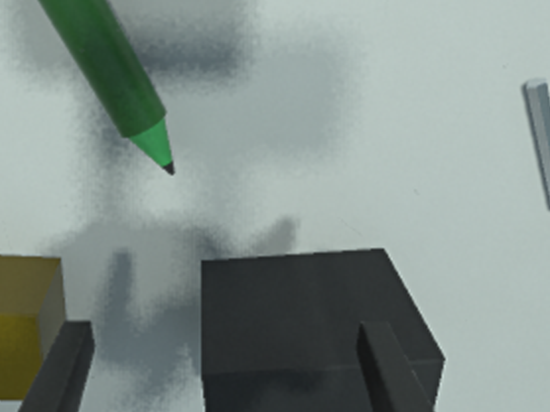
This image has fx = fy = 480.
Getting the TCP in line with the driver bit takes 0.107 metres right and 0.020 metres up.
In camera coordinates, the driver bit has a depth of 0.157 metres.
For a straight-on approach to the box at (x=300, y=359), shift the end effector 0.023 metres right and 0.027 metres down.
